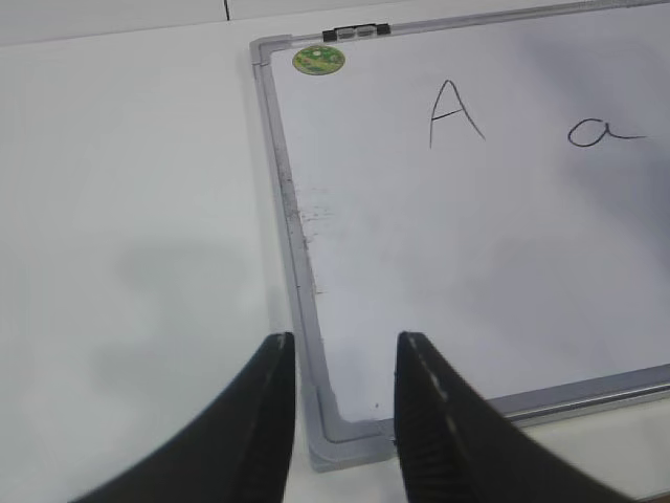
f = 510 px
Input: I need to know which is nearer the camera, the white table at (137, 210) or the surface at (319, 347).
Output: The surface at (319, 347).
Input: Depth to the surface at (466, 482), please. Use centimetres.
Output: 6.5 centimetres.
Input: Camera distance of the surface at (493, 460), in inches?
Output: 2.7 inches.
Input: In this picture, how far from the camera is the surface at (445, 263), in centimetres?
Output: 39.1 centimetres.
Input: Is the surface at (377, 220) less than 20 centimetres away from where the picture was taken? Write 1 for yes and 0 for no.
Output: 0
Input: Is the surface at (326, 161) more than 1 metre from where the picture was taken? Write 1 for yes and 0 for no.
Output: 0
